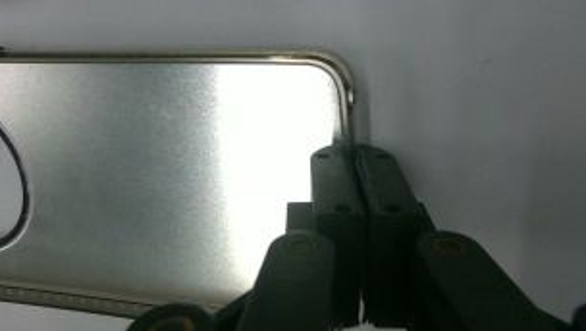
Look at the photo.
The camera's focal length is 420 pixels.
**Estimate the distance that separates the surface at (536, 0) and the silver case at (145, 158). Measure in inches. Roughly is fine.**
4 inches

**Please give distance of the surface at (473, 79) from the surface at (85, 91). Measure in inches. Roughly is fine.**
4 inches

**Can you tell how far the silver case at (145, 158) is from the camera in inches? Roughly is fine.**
5 inches

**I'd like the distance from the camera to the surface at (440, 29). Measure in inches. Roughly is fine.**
4 inches

